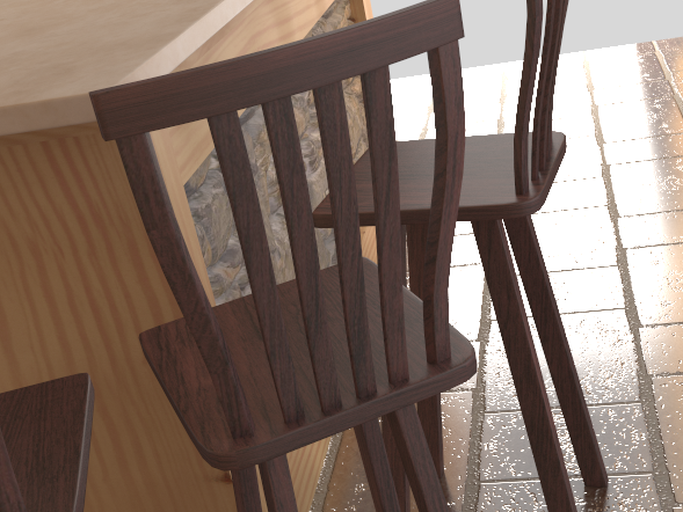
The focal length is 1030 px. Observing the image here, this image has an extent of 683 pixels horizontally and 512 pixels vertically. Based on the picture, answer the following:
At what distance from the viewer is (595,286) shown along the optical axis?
3.27 metres

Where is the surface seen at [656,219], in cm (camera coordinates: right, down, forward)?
(112, -13, 365)

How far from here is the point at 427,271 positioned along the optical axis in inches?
50.0

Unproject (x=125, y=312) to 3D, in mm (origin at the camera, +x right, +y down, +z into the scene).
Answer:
(-393, 103, 1868)

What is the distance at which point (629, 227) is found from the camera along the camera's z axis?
363 cm

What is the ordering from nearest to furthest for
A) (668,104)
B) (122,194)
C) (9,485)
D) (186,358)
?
(9,485) → (186,358) → (122,194) → (668,104)

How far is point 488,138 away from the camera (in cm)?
212

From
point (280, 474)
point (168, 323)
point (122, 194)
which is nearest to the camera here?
point (280, 474)

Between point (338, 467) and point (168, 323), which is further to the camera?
point (338, 467)

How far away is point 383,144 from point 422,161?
3.12ft

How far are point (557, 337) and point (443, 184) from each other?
43.1 inches

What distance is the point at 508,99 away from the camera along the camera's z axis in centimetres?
532

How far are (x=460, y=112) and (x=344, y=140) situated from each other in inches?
5.9

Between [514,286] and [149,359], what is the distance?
0.74 meters

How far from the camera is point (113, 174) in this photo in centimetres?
175

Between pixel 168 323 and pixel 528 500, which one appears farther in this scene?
pixel 528 500

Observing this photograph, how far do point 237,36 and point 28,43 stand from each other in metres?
0.64

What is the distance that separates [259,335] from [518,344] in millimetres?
653

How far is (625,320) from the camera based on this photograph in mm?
3044

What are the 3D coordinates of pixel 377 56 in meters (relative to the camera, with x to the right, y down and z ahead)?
(0.04, -0.21, 1.08)

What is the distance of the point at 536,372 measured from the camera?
77.7 inches

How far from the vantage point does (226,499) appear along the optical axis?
2019mm

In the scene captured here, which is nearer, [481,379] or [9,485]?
[9,485]
